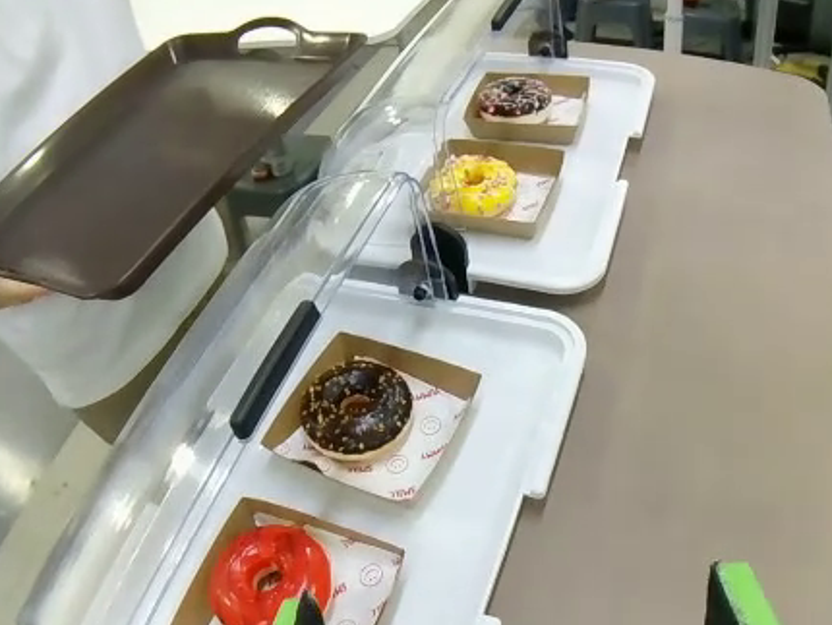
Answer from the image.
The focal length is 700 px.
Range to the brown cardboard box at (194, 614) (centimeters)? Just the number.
48.2

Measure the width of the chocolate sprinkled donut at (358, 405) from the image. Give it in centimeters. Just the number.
9.2

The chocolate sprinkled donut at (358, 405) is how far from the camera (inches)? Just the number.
22.4

